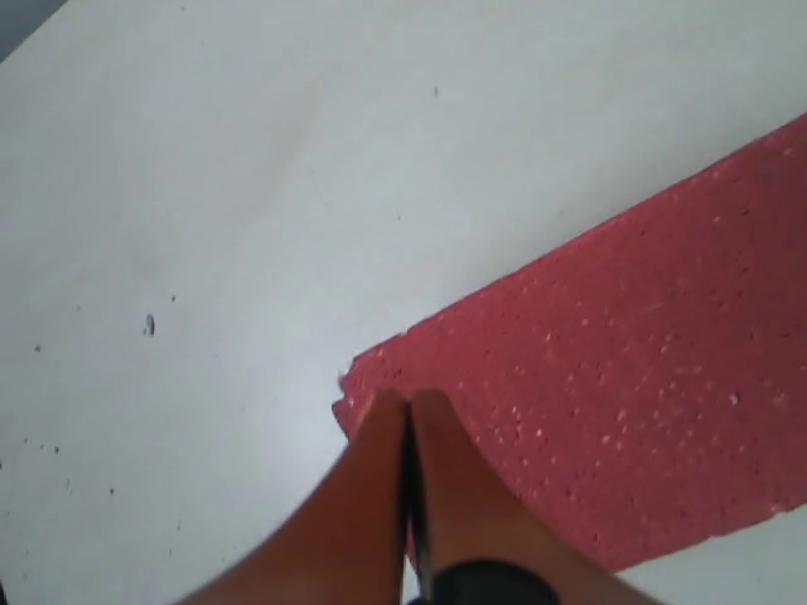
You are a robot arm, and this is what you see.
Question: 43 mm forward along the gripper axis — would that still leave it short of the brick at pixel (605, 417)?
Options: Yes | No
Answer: Yes

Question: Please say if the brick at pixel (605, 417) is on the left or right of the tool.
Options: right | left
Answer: right

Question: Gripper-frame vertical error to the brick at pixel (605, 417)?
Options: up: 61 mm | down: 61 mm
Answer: down: 61 mm

